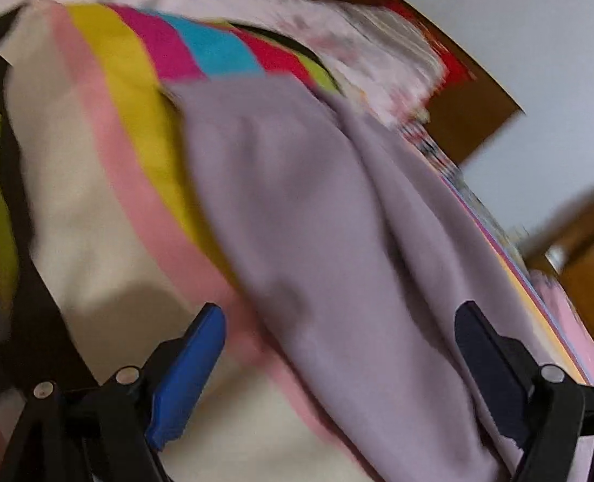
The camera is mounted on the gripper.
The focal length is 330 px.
hey which is further back, the spot at [101, 213] or the spot at [516, 101]
spot at [516, 101]
Which is at less depth: the spot at [178, 52] or the spot at [511, 24]?
spot at [178, 52]
Camera-wise, the spot at [273, 301] or the spot at [545, 100], which is closer?
spot at [273, 301]
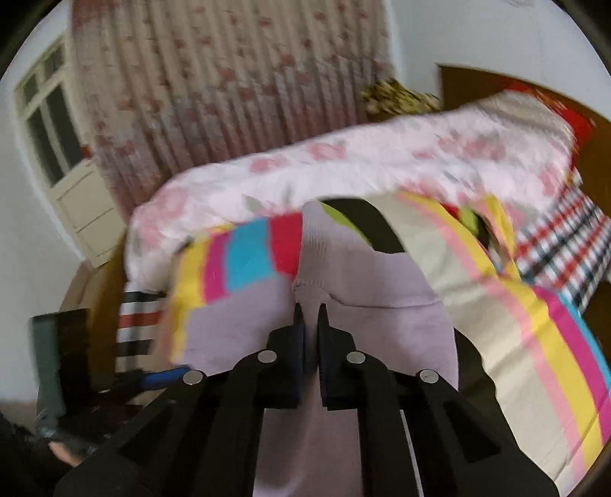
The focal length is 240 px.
hey which is further back, the spot at [227, 80] or the spot at [448, 274]
spot at [227, 80]
Which is at less depth: the spot at [424, 200] or the spot at [374, 367]?
spot at [374, 367]
Camera-wise, the spot at [207, 101] or the spot at [438, 223], which is closer?
spot at [438, 223]
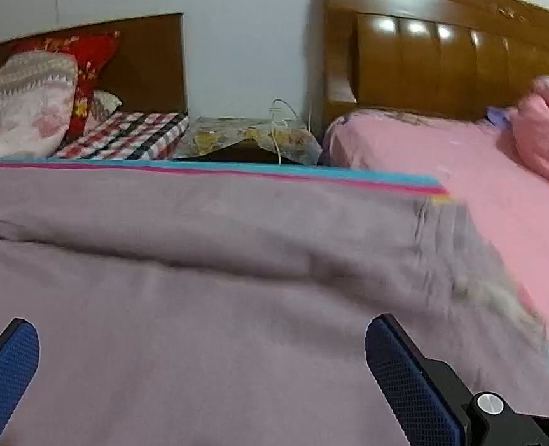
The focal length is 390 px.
hey which is further back, the spot at [361, 364] or the spot at [397, 74]
spot at [397, 74]
Which is at less depth: the spot at [383, 81] or the spot at [5, 240]?
spot at [5, 240]
Camera-wise, the spot at [307, 121] or the spot at [144, 347], which is closer?
spot at [144, 347]
